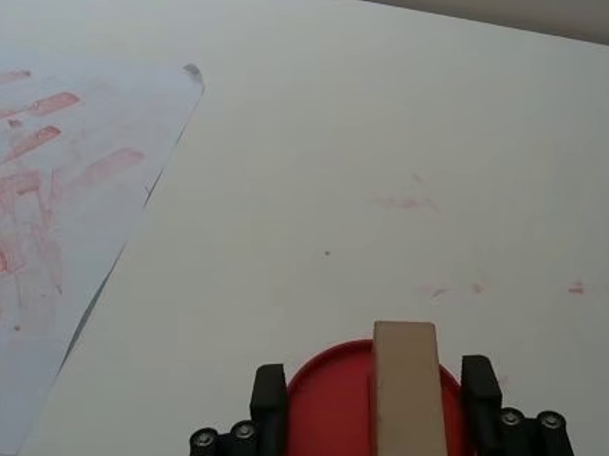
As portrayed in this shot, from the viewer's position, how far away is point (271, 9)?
1.243 ft

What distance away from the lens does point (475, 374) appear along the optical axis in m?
0.16

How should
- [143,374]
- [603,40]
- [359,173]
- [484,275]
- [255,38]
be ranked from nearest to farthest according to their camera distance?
[143,374], [484,275], [359,173], [255,38], [603,40]

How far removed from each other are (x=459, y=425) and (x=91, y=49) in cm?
28.6

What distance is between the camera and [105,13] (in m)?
0.36

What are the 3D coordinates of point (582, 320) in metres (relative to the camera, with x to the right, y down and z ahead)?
(0.112, 0.037, 0.217)

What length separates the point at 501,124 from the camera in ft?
1.00

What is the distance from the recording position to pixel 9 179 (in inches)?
10.33

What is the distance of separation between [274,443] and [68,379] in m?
0.09

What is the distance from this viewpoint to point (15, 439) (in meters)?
0.18

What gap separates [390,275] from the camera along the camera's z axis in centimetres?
23.1

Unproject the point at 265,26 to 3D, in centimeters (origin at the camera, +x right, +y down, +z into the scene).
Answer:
(-2.4, -12.7, 36.2)

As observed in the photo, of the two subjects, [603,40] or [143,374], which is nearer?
[143,374]

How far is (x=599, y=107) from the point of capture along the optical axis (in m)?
0.32

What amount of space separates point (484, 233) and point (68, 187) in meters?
0.18

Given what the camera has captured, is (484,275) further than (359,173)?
No

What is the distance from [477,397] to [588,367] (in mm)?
76

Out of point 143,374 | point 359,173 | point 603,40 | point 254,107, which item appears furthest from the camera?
point 603,40

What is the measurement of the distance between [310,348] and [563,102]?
224 mm

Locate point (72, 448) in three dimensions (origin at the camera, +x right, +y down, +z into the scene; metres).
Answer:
(-0.071, 0.068, 0.180)

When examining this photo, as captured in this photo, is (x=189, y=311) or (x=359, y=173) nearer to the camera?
(x=189, y=311)

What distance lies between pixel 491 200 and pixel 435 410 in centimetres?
14.4

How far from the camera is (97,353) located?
20.4cm
